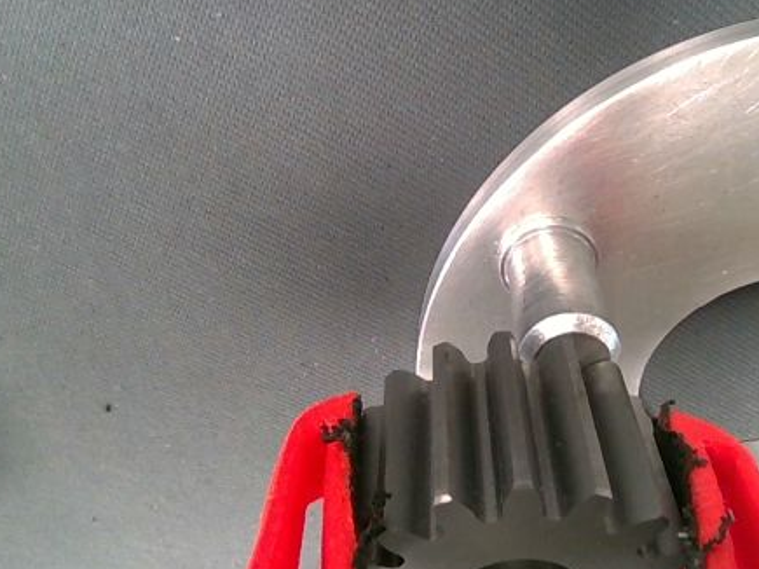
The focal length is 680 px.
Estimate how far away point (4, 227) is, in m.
0.122
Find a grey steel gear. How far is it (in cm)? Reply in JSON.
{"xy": [515, 482], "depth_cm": 7.2}
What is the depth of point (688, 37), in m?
0.104
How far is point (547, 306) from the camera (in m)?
0.097
